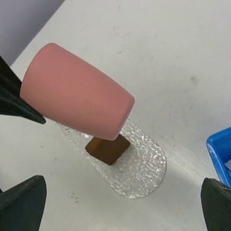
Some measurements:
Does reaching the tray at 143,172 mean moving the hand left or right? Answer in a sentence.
Compared with the jaws, the tray at 143,172 is off to the right.

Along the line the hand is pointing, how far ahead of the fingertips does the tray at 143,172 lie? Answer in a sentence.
The gripper's remaining advance to be level with the tray at 143,172 is 21.4 cm.

